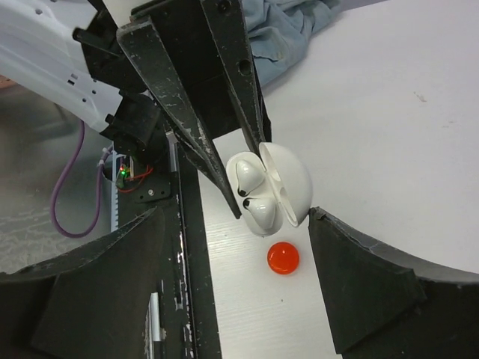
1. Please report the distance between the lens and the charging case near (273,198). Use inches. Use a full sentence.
The charging case appears at a camera distance of 6.3 inches.
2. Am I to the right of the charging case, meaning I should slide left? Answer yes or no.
No
